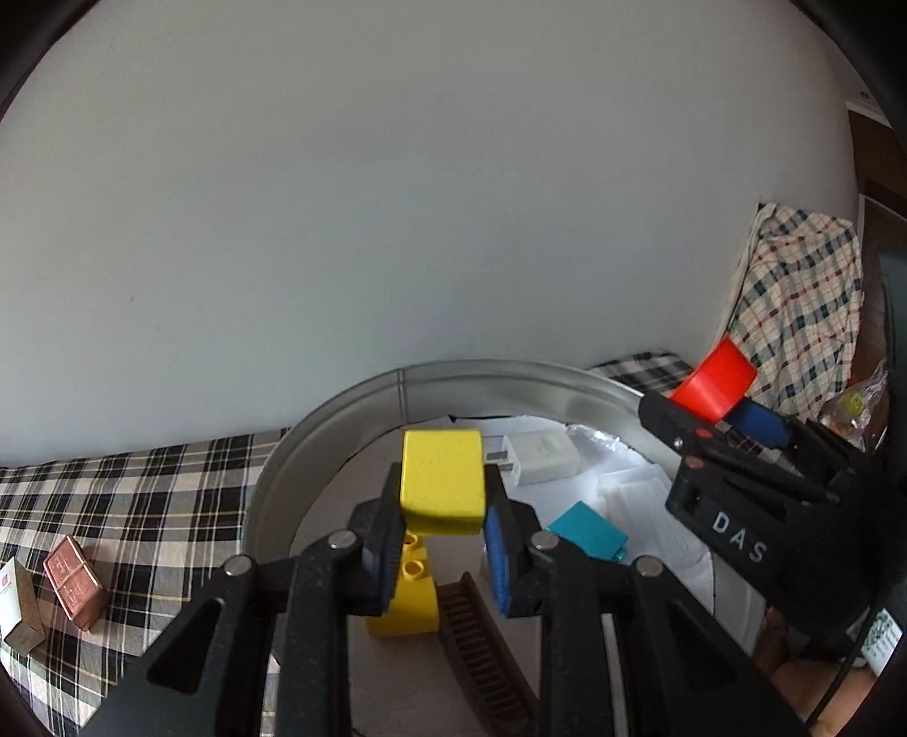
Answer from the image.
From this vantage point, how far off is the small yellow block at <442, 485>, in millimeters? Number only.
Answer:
99
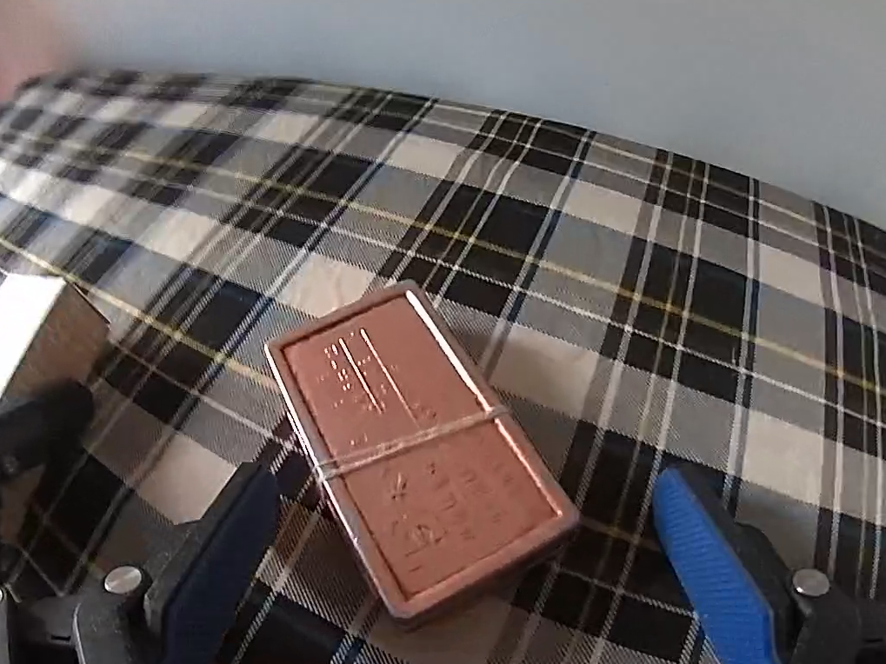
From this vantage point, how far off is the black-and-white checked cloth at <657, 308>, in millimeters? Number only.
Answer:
142
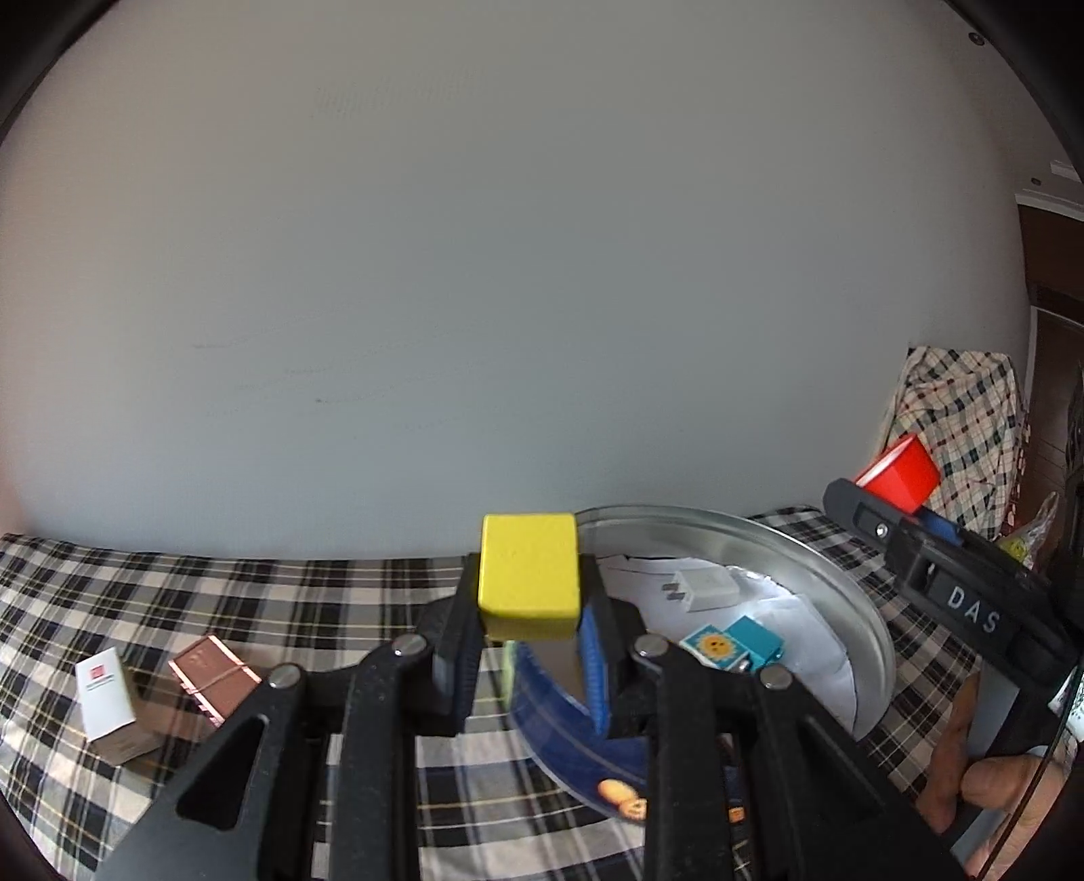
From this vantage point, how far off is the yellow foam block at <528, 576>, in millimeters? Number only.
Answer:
101
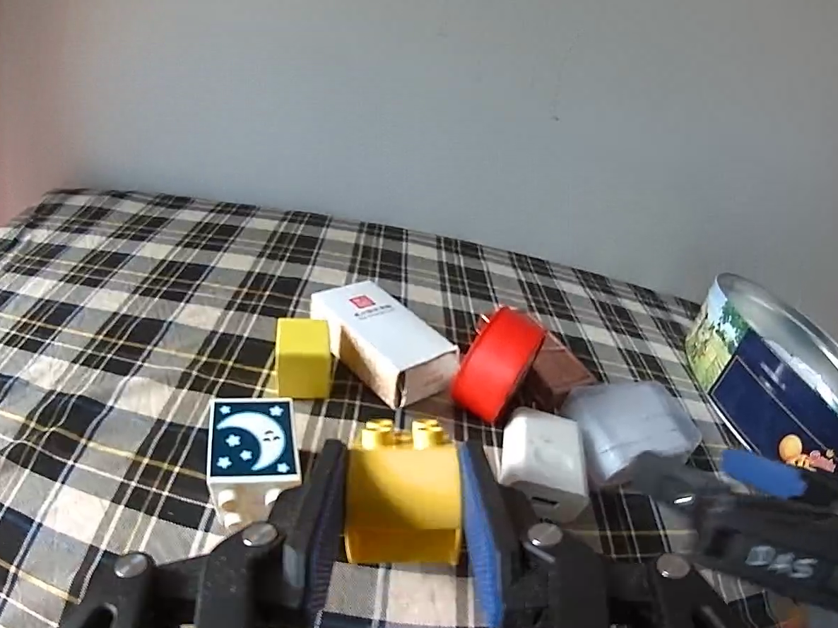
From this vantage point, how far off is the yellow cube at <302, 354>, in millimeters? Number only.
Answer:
188
